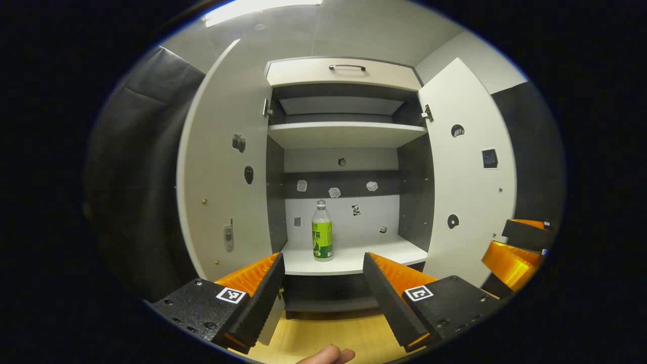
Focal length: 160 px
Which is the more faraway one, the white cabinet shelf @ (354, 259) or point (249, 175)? Looks like the white cabinet shelf @ (354, 259).
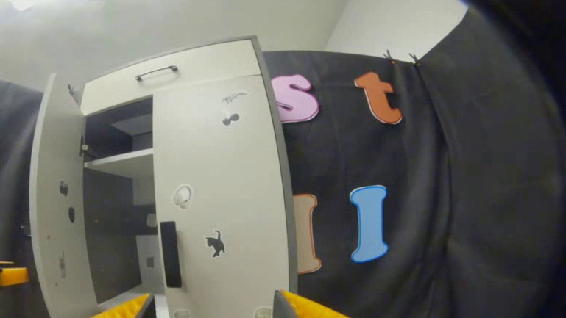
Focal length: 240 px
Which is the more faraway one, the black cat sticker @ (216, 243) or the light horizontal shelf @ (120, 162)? Looks like the light horizontal shelf.
